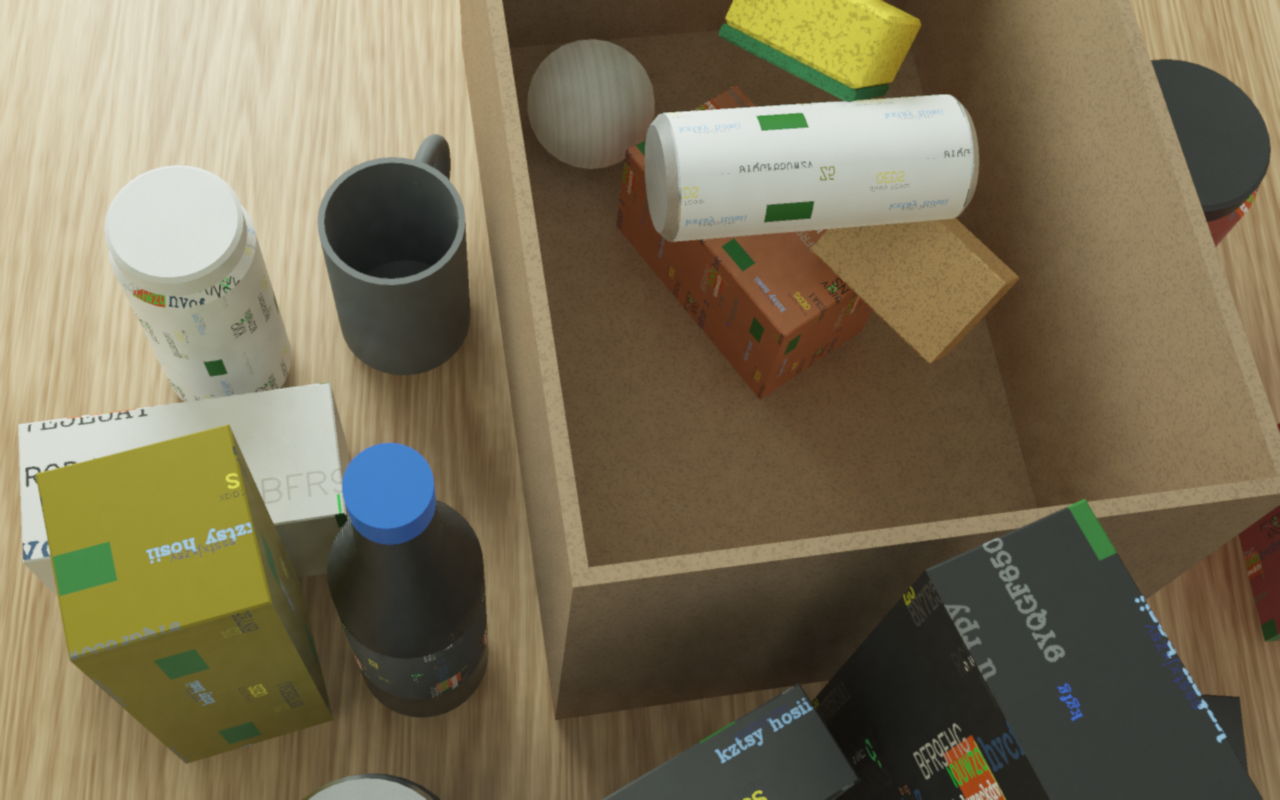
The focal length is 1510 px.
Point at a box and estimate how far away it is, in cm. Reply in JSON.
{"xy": [919, 278], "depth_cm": 67.8}
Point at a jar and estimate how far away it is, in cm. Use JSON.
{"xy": [198, 283], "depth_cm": 62.7}
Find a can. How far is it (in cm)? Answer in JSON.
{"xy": [809, 166], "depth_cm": 61.8}
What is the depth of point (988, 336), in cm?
79.7
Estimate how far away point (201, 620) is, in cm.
50.9
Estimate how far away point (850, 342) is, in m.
0.790
